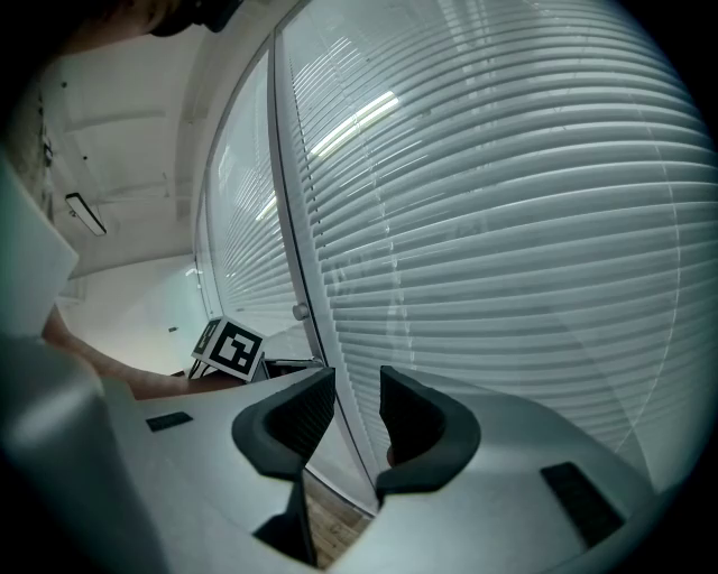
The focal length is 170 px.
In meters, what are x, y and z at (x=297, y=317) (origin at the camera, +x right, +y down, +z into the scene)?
(-0.109, 0.064, 0.300)

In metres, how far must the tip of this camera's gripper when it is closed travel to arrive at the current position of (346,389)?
0.275

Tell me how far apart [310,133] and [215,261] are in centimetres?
105.3

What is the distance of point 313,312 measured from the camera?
11.90 inches

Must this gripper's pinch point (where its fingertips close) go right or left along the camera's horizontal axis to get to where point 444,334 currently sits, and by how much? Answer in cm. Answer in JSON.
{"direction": "right", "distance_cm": 11.9}

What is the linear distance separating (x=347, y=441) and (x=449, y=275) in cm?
45.5

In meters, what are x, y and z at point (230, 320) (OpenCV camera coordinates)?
(-0.161, 0.047, 0.185)

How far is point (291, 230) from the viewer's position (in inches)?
11.48

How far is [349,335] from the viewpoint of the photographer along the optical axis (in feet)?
0.995

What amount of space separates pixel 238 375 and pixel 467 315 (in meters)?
0.280

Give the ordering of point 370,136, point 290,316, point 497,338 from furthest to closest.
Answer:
1. point 290,316
2. point 370,136
3. point 497,338

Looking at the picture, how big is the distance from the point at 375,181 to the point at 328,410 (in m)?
0.258

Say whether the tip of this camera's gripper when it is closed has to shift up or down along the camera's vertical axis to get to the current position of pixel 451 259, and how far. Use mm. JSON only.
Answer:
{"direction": "up", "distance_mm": 80}

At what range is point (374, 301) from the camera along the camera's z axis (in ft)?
0.841

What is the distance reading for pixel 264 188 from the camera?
0.382 m

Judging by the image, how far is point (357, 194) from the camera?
0.771 ft

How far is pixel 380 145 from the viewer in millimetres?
195

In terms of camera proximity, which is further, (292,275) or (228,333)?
(292,275)

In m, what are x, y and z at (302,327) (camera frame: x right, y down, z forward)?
(-0.129, 0.106, 0.384)

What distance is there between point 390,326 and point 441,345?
7.7 centimetres

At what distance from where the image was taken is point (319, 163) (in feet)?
0.857

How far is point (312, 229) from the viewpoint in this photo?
30.1 cm

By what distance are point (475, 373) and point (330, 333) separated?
0.246 metres

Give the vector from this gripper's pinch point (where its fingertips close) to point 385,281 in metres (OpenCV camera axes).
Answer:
(0.047, -0.054, 0.132)

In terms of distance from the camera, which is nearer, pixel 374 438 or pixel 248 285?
pixel 374 438

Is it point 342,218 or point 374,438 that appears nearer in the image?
point 342,218

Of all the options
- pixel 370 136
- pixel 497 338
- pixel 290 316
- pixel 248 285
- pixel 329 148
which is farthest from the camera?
pixel 248 285
